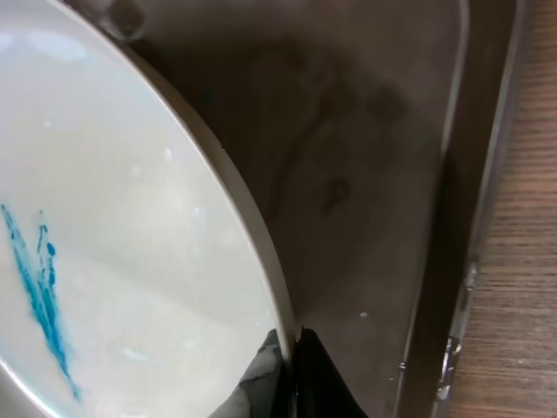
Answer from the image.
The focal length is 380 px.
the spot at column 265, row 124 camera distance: 13.9 cm
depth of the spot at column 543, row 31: 11.4 cm
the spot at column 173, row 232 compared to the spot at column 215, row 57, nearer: The spot at column 173, row 232
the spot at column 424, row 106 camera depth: 12.7 cm
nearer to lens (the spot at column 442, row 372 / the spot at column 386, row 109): The spot at column 386, row 109
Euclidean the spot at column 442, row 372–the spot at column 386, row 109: 10.9 cm
